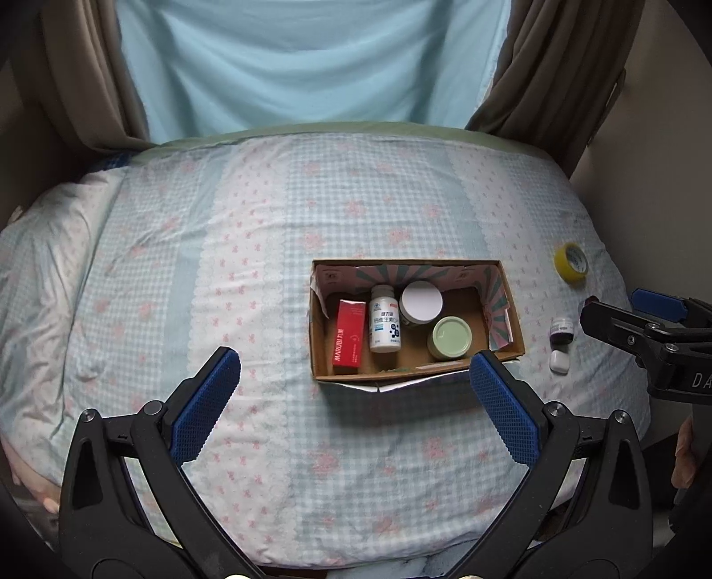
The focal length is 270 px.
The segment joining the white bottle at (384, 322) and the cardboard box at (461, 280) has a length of 16.3 cm.
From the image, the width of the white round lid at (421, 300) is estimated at 6.8 cm.
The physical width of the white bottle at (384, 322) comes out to 4.5 cm.
